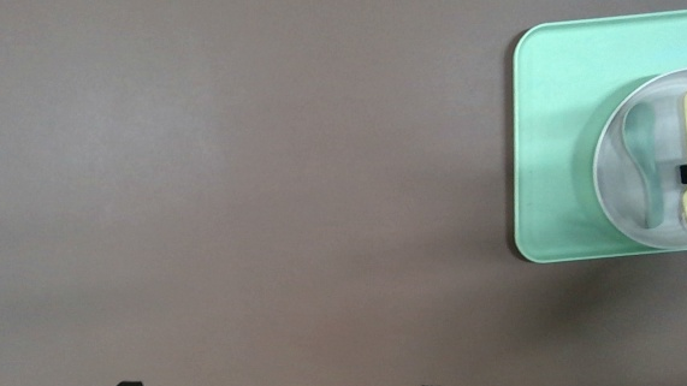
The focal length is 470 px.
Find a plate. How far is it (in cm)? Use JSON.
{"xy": [621, 171], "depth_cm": 52.4}
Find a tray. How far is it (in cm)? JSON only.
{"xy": [561, 123], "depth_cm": 52.4}
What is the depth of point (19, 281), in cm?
56.0
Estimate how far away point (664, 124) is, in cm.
52.0
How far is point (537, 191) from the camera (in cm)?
53.7
